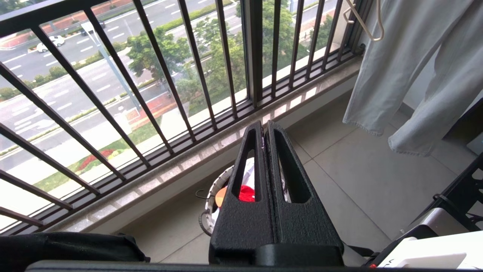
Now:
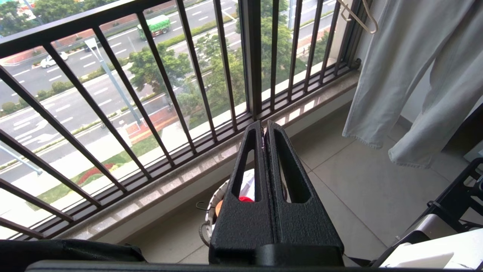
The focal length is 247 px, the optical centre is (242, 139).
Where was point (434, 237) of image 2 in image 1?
[441, 233]
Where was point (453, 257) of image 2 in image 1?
[466, 258]
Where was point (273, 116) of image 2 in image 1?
[274, 104]
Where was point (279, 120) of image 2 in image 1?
[280, 107]
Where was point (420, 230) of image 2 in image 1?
[426, 224]
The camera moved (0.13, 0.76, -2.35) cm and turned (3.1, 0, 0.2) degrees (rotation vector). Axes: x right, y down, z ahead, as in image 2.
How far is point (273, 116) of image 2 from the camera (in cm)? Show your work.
Match in image 1: (274, 104)
Lens distortion: small
With the camera's turn undone = (274, 104) rotated by (-3.1, 0, -0.2) degrees = (274, 117)
Disparity in x = 274 - 273 = 1 px, too small to triangulate
Estimated depth ≈ 144.3 cm
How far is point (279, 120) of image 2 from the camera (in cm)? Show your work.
Match in image 1: (280, 107)
Lens distortion: small
With the camera's turn undone = (280, 107) rotated by (-3.1, 0, -0.2) degrees = (280, 120)
Disparity in x = 280 - 279 = 1 px, too small to triangulate
Estimated depth ≈ 143.3 cm
